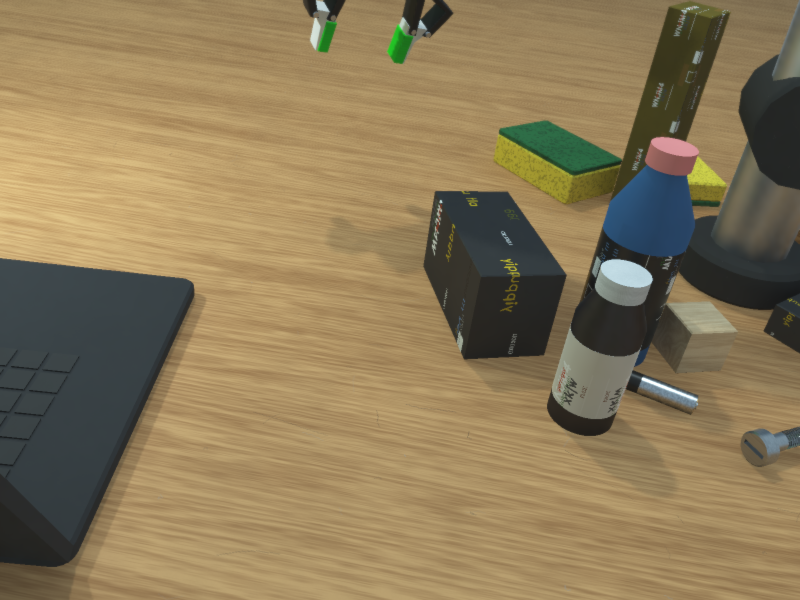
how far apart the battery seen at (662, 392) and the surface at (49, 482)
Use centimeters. 38.0
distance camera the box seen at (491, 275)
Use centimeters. 49.6
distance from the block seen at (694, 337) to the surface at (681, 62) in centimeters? 27.7
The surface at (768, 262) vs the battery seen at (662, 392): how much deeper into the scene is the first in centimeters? 12.2
